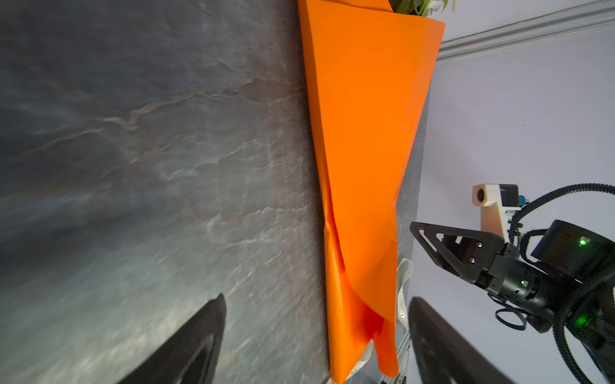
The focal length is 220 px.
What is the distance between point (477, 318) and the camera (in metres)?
0.564

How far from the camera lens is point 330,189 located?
0.602 ft

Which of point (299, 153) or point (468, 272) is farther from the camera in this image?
point (468, 272)

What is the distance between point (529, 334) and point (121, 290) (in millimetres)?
774

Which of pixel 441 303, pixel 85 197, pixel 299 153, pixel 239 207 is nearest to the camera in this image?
pixel 85 197

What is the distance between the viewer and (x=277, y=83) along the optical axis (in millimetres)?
167

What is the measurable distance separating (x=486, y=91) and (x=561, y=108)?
0.438 ft

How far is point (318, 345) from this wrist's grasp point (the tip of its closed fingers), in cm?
20.3

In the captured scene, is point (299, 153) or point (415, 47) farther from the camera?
point (415, 47)

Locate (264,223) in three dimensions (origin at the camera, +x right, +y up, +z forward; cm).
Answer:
(-3.7, -2.6, 17.2)

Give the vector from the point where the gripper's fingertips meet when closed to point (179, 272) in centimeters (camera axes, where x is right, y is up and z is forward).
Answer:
(-7.7, 0.5, 3.3)

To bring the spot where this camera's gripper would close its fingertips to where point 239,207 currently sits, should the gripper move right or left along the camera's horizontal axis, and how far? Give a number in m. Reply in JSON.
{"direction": "left", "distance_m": 0.050}

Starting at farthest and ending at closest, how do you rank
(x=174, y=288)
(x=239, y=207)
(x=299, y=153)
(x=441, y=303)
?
(x=441, y=303) > (x=299, y=153) > (x=239, y=207) > (x=174, y=288)

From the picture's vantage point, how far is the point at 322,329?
258 millimetres

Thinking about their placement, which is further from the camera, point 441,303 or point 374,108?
point 441,303

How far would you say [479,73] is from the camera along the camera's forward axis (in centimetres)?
50.7

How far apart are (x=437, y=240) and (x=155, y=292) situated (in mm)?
311

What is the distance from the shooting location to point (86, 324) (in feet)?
0.325

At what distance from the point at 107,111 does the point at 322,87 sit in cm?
12.1

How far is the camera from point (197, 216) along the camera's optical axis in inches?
5.18

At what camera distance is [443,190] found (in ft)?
1.874

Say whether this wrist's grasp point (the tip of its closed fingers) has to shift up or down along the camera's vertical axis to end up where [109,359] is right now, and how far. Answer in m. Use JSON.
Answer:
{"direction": "down", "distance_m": 0.028}

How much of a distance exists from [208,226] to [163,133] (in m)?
0.057

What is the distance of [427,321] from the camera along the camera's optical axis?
0.259 ft

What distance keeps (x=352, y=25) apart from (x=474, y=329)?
737 mm

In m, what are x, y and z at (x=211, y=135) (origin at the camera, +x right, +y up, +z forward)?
(-0.061, 0.031, 0.133)

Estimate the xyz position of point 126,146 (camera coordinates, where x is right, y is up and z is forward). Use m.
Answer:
(-0.088, 0.019, 0.103)
